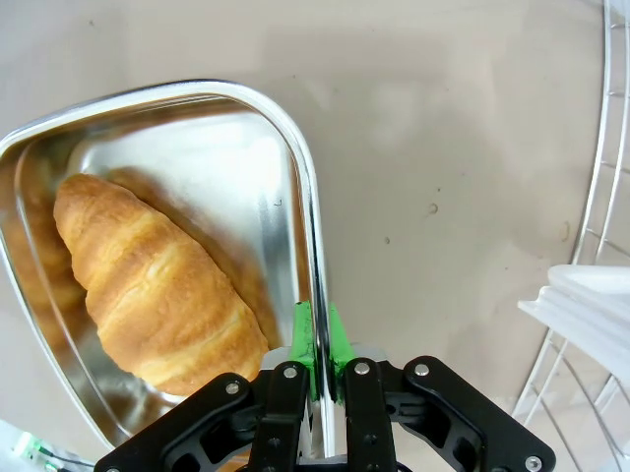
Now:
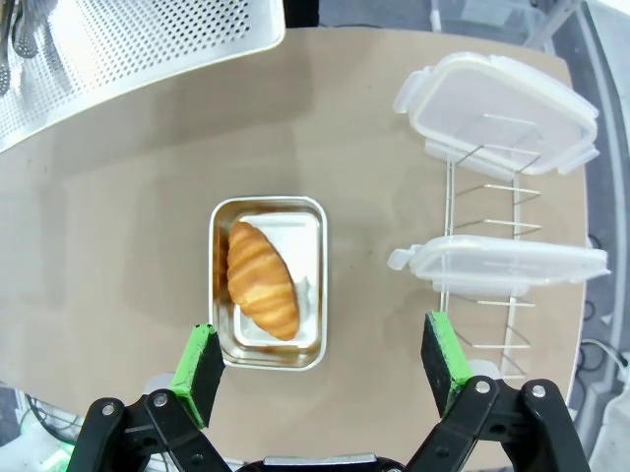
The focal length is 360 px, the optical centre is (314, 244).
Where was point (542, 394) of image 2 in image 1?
on the gripper
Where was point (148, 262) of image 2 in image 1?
out of view
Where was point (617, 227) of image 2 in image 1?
out of view
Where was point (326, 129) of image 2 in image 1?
out of view
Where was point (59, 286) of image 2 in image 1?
out of view
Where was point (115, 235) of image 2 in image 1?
out of view
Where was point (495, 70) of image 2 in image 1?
out of view
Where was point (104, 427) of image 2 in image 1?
on the gripper
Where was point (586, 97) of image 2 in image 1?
out of view
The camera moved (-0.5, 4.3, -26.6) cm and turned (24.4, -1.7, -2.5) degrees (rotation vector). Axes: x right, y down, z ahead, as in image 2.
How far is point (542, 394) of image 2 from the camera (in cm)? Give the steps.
Match in image 1: it moves with the camera, so can't triangulate
Depth by eye: about 8.0 cm
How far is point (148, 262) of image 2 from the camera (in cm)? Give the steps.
Match in image 1: out of view, so can't triangulate
Depth by eye: about 44.4 cm
